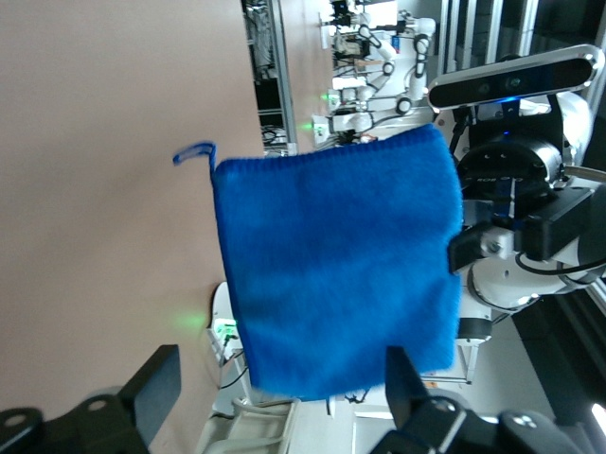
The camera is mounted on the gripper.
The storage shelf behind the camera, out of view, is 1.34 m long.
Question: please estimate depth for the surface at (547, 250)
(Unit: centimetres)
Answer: 24.0cm

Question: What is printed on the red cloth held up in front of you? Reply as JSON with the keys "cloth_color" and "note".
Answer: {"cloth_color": "blue", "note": "The cloth is blue, not red, and no print is visible on it."}

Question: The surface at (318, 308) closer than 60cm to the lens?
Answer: Yes

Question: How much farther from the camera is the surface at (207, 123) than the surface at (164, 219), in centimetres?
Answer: 21.8cm

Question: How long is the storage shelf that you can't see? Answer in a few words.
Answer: 1.34 m long

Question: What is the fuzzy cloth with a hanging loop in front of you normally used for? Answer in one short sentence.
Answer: It is normally used for wiping or drying things.

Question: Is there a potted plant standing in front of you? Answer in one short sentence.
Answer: No, I don't see a potted plant.

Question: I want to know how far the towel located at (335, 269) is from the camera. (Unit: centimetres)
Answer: 25.6cm

